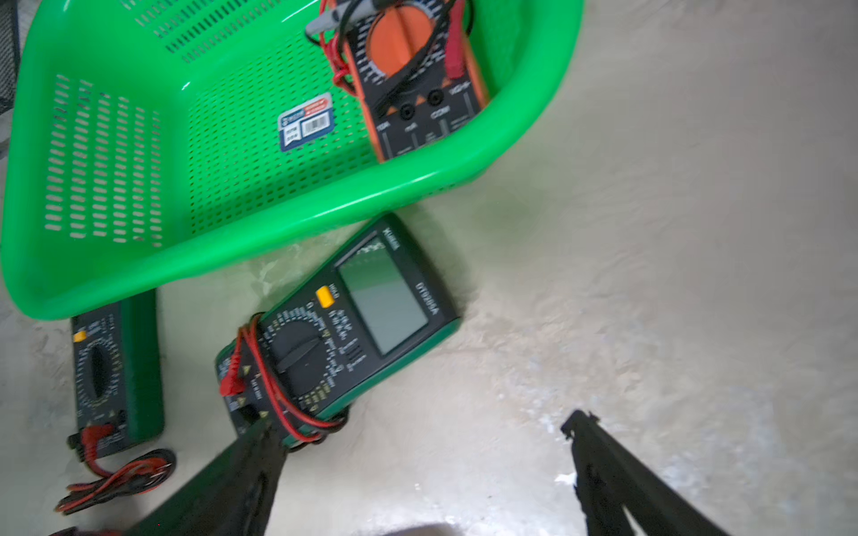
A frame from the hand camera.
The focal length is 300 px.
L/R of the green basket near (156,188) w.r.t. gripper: left
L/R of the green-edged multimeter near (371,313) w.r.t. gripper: left
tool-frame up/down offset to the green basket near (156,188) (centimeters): up: 2.2
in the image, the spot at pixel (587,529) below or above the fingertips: below
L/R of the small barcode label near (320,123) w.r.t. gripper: left
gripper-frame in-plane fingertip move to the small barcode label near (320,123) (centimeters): left: 8.9; up: 7.5
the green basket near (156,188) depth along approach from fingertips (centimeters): 22.1
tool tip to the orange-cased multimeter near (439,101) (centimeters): 17.0
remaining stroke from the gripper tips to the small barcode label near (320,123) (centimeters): 21.2
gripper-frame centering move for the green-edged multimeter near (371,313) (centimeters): left: 3.4; down: 2.2
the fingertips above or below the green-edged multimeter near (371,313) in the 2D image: below
